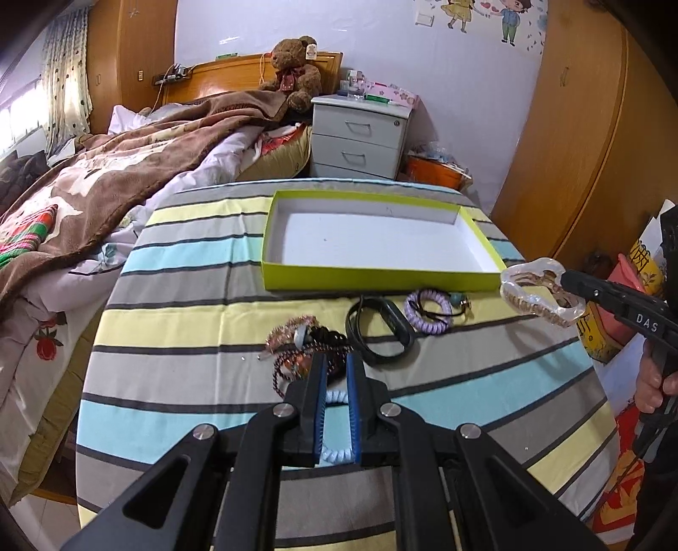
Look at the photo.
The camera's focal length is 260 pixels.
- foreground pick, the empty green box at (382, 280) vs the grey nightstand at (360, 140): empty green box
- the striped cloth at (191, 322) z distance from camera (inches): 8.3
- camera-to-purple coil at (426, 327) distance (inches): 9.1
